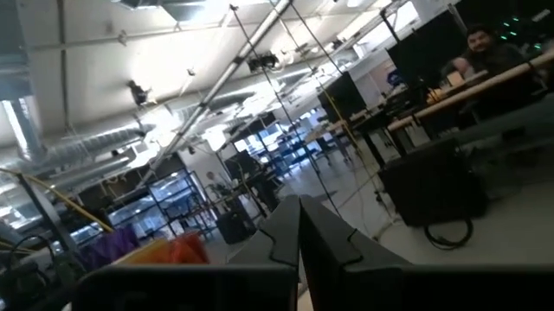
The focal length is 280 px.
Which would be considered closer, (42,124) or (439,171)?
(439,171)

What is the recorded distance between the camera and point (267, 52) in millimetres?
4877

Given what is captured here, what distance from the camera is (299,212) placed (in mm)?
87

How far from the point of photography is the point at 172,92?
4.796 metres

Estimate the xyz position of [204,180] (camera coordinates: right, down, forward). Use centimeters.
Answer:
(-128.2, 44.7, 514.7)

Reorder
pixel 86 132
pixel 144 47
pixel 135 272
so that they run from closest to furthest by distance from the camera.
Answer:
pixel 135 272 < pixel 144 47 < pixel 86 132

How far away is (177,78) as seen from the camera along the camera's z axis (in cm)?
445.1

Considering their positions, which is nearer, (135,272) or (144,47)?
(135,272)

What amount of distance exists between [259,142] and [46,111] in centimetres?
307.7

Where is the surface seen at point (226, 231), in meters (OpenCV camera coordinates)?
(-0.820, 1.286, 4.768)

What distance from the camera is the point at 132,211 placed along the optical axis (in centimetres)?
500.8

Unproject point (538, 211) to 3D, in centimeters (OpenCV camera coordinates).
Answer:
(172.5, 35.6, 180.8)

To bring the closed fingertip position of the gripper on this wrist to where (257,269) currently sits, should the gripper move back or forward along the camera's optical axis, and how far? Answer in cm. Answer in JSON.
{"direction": "back", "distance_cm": 7.4}

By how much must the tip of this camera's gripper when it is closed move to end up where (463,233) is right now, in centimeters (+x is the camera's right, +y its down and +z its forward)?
(131.8, 52.3, 183.7)

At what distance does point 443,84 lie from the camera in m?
2.578

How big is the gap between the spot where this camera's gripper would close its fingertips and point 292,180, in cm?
482.5

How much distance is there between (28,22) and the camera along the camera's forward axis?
7.677 feet

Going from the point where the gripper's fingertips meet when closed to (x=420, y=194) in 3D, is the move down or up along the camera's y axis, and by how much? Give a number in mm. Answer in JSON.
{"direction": "down", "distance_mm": 283}

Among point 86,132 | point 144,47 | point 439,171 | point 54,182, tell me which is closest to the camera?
point 439,171

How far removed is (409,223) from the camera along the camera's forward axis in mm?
2335

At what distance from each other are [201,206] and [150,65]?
8.316 feet

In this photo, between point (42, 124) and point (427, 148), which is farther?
point (42, 124)

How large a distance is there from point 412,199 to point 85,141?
14.931 ft

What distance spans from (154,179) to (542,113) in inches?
207.61

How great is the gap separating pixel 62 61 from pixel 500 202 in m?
4.256

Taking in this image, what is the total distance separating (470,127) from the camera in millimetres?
2153

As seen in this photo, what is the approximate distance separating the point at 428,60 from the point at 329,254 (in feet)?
10.998
